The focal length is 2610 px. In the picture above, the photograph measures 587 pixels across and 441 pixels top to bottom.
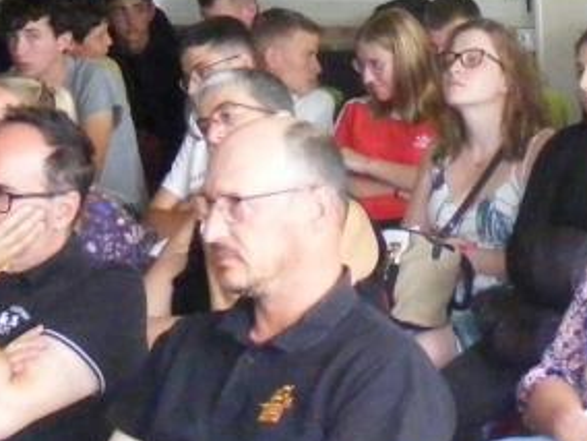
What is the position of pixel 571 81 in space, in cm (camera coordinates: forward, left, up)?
(787, -84, 42)

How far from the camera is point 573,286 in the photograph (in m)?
4.71

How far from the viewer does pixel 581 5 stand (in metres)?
7.86

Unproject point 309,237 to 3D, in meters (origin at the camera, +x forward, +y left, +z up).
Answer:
(3.29, -0.02, -0.02)

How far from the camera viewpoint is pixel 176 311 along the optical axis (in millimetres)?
5264

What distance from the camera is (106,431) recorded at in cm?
372

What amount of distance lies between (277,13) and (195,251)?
1473 mm

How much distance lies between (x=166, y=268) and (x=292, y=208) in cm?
194

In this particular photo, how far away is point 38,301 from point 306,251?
64 cm

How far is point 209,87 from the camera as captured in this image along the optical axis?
5075mm

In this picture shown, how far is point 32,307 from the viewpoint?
3.79m

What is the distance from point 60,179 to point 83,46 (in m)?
3.41

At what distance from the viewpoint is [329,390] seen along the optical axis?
3154mm

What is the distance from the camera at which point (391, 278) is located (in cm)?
510

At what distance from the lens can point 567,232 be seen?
15.5ft

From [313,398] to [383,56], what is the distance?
2920 millimetres

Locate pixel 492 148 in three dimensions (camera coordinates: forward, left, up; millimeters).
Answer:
(5292, -404, 147)
